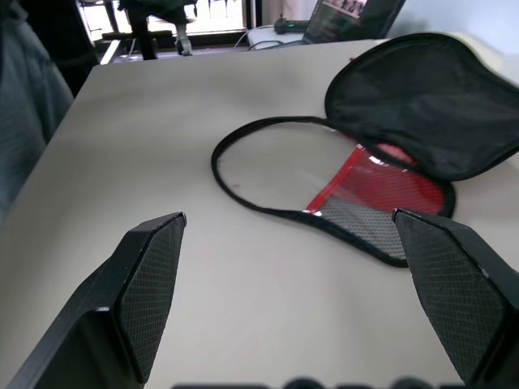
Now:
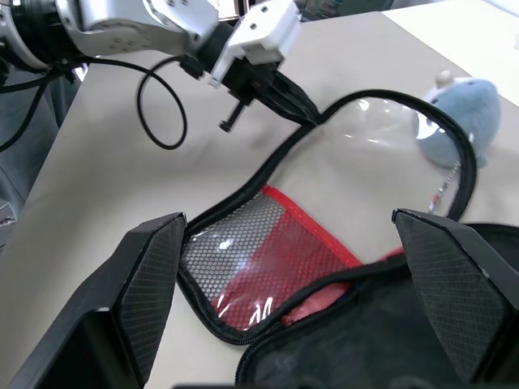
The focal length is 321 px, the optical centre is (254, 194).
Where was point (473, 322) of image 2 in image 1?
on the gripper
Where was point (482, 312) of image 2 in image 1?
on the gripper
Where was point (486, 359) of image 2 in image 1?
on the gripper
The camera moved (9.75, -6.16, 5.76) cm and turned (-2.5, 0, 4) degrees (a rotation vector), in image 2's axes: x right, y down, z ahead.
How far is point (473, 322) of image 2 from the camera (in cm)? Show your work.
In image 1: it moves with the camera, so can't triangulate
Depth by eye ~ 6.8 cm
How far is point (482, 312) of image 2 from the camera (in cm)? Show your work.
In image 1: it moves with the camera, so can't triangulate
Depth by eye ~ 6.5 cm
